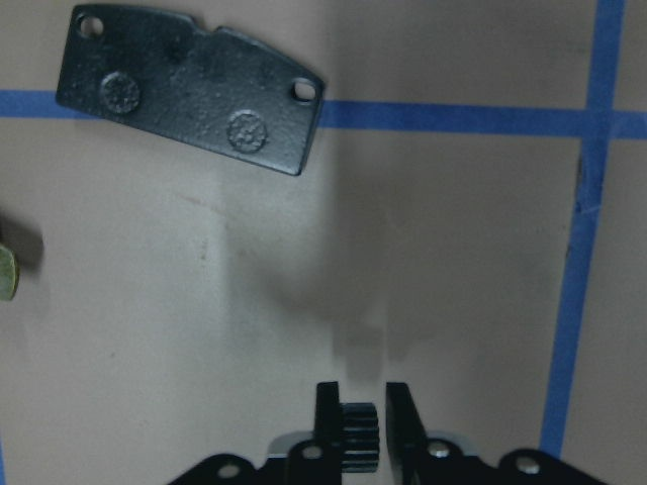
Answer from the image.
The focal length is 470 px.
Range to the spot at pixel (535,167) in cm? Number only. 17.7
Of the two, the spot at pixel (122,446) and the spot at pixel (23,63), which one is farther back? spot at pixel (122,446)
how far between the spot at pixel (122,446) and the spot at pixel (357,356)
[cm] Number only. 11.0
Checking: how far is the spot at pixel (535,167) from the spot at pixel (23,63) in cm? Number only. 19.3
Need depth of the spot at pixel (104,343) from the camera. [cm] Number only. 19.3
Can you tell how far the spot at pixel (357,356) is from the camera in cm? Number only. 19.4
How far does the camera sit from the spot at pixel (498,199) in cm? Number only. 18.0
